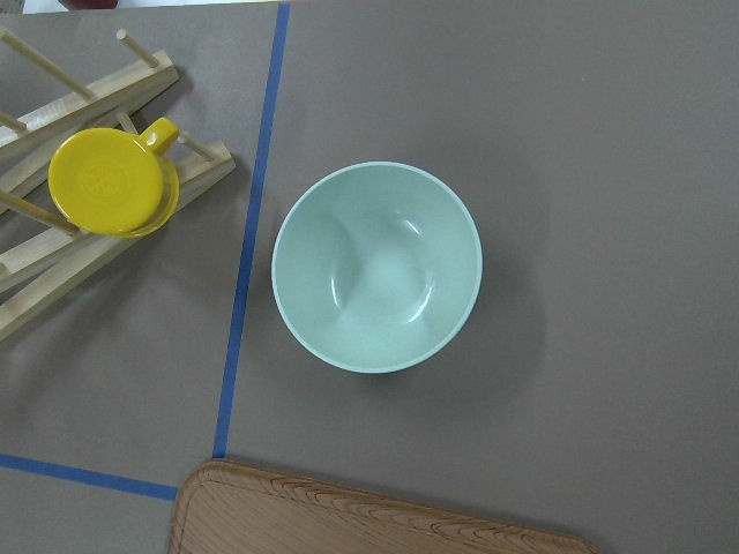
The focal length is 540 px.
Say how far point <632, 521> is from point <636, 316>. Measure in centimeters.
12.8 cm.
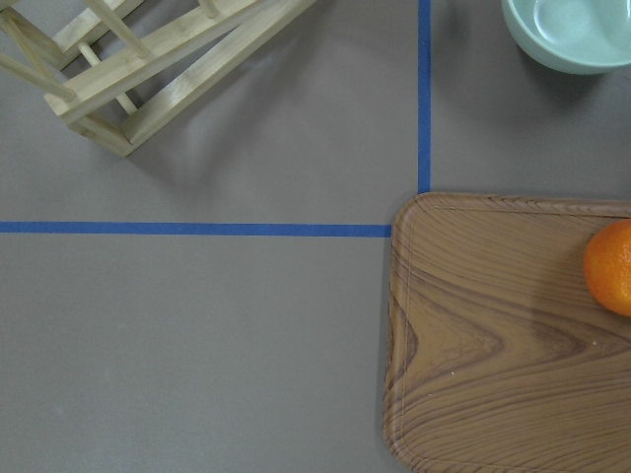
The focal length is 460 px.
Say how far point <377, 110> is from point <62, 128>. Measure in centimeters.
27.1 cm.
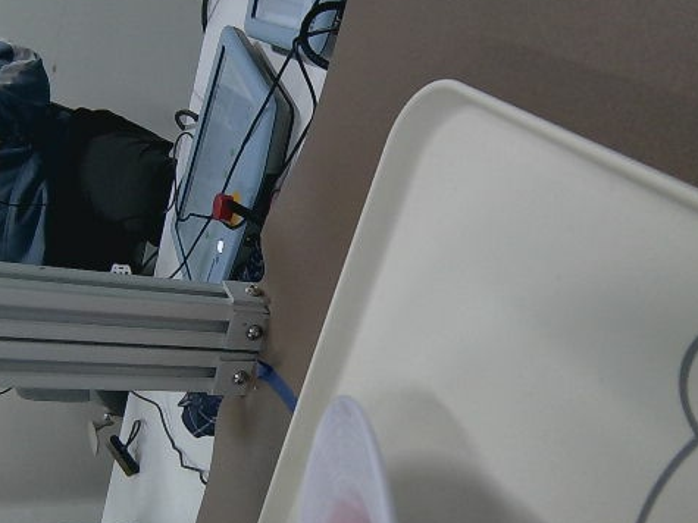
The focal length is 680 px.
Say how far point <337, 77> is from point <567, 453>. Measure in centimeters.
24.1 cm.
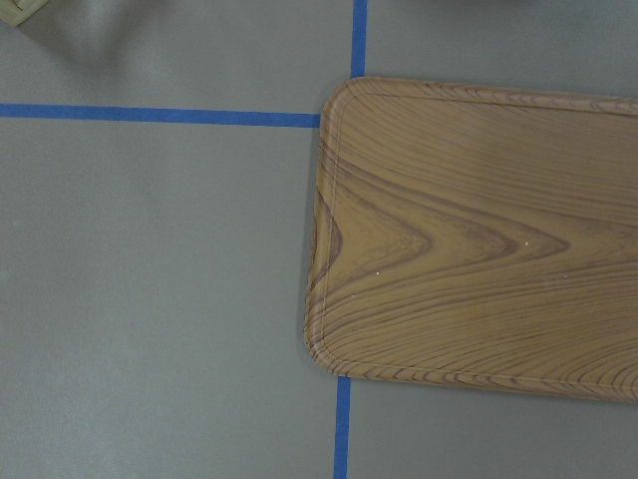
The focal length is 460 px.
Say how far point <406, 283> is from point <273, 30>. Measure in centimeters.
20.5 cm.
